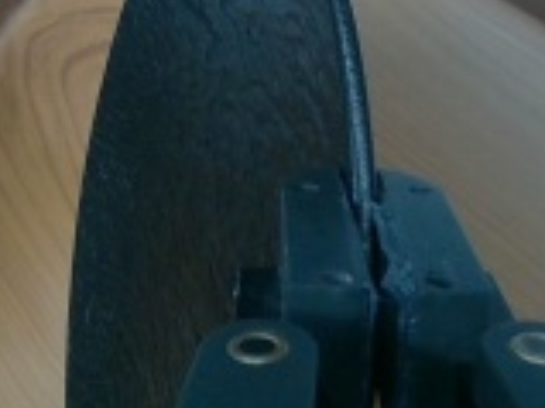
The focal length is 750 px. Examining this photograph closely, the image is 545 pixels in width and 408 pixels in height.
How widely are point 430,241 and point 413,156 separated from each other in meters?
0.153

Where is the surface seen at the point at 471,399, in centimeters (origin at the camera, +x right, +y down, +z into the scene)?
(2.0, 2.0, 7.6)

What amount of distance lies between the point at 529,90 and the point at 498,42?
0.066ft

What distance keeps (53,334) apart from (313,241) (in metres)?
0.219

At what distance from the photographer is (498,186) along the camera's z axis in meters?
0.223

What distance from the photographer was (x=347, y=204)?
10.4 centimetres

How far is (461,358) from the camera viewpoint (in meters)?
0.077

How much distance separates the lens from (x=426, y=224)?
94 millimetres

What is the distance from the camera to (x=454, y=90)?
23.9 centimetres

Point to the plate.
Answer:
(207, 118)

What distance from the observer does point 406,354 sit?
7.8 cm

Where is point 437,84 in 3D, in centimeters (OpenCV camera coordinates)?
(5.4, -3.9, 24.2)

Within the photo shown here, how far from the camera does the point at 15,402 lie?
0.283m

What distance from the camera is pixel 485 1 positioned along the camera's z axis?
24.2cm
